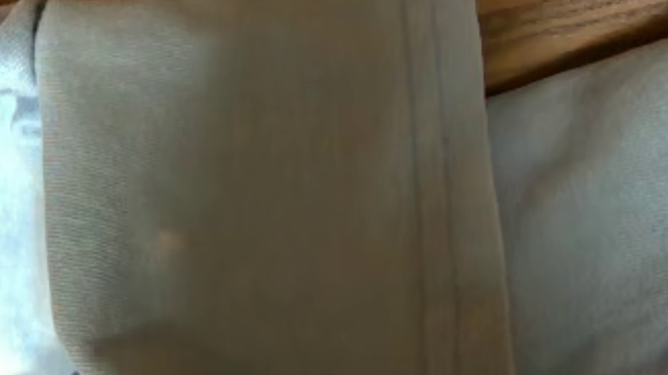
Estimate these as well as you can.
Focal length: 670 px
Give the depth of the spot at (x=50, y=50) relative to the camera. Somewhere near 7 inches.
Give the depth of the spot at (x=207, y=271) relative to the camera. Somewhere near 6 inches.
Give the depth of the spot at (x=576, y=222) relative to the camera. Somewhere near 7 inches.
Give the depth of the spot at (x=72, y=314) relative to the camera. Somewhere near 6 inches.
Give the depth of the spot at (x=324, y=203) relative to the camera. Somewhere near 6 inches.
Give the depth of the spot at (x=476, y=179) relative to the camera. Somewhere near 6 inches.
